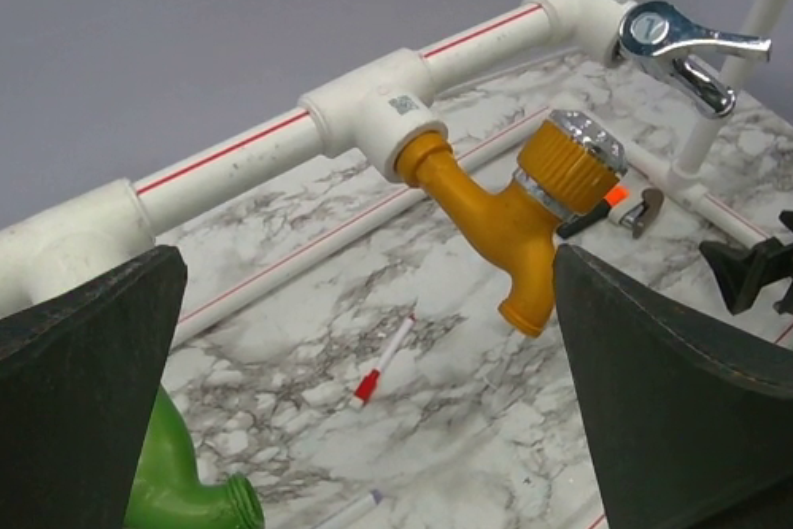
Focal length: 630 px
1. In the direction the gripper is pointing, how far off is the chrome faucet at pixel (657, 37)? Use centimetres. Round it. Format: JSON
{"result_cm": 16}
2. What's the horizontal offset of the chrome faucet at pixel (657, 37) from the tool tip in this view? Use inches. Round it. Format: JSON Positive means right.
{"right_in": 5}
